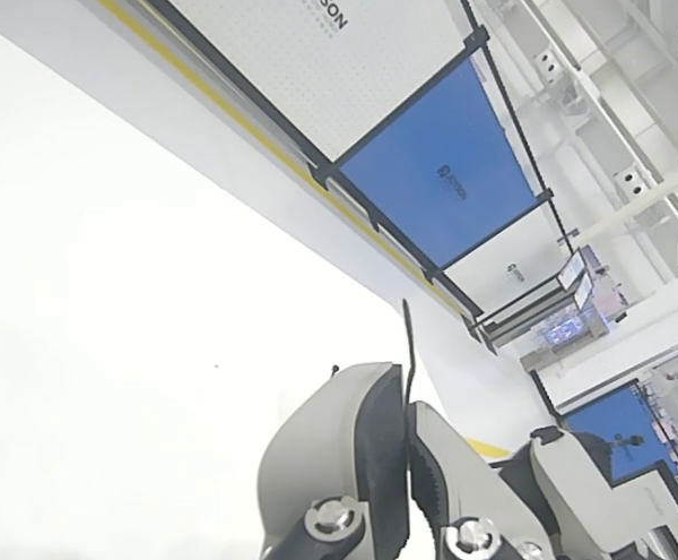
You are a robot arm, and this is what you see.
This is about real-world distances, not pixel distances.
How far off is the spot at [172, 79] from the spot at [662, 269]?
Straight line: 13.8 feet.
Measure the spot at [613, 170] to the spot at [20, 127], straight line.
approx 18.2 feet
What's the distance from my viewpoint to the spot at [172, 79]?
Roughly 6.8 feet from the viewpoint.
How far does the spot at [20, 127] lie from the point of view of this shot?
The camera is 1.2 feet from the spot at [20, 127].
